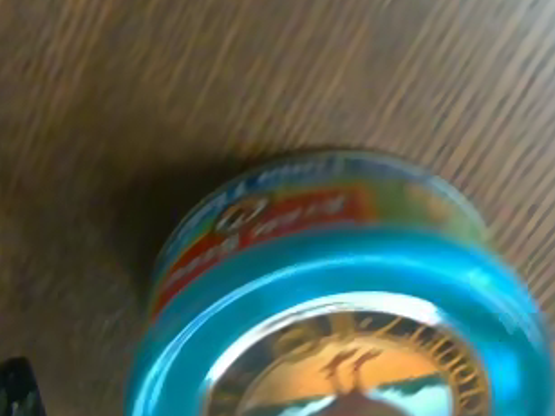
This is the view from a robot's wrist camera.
The spot at column 449, row 297 — depth? Answer in cm. Return JSON. Answer: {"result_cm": 8.8}
Depth to the spot at column 18, row 28, please. Answer in cm. Return JSON. Answer: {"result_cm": 10.1}
How far would I have to move to get from the spot at column 203, row 364 to the spot at column 192, row 312 in a straight line? Answer in cm. Return JSON. Answer: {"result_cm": 0.9}
